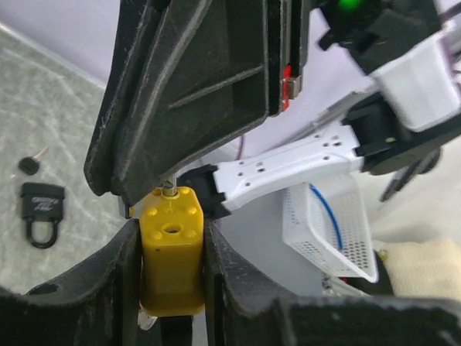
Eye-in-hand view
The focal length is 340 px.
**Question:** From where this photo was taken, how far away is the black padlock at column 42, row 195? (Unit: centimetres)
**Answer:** Its depth is about 45.2cm.

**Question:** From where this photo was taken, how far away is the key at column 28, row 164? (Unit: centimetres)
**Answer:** I'd estimate 48.2cm.

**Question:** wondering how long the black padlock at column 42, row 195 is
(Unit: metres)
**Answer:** It comes to about 0.088m.

